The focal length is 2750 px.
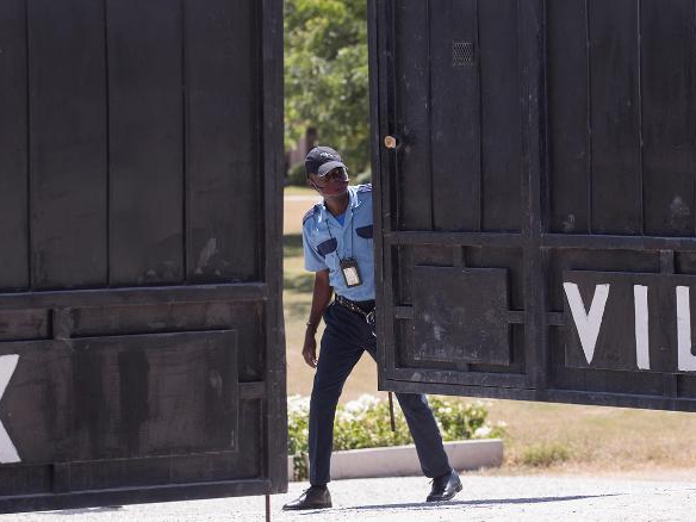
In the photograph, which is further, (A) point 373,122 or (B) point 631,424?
(B) point 631,424

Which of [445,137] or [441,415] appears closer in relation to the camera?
[445,137]

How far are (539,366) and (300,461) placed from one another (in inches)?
227

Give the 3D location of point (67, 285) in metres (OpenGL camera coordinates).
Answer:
(-1.09, -0.10, -10.73)

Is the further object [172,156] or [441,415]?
[441,415]

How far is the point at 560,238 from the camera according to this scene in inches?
476

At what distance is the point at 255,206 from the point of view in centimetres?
1102

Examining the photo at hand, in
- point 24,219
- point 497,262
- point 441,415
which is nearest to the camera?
point 24,219

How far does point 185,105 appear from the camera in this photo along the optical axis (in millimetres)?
10812

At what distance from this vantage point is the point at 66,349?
1066 cm

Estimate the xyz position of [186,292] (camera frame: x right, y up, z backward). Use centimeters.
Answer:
(-64, -12, -1082)

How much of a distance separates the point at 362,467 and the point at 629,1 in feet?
23.3

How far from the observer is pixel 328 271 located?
46.1 feet

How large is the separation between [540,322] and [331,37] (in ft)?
112

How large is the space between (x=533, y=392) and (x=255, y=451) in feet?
5.80

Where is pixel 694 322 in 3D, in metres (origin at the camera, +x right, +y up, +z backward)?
(1.46, -0.26, -11.63)

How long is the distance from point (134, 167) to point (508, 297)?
2.39 m

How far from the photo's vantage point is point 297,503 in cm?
1374

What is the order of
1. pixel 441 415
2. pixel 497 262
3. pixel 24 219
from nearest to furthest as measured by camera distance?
pixel 24 219 < pixel 497 262 < pixel 441 415

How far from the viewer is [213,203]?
431 inches

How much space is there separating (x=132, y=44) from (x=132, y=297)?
3.23 feet

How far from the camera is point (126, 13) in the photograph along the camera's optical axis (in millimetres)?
10624

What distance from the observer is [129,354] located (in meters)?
10.8
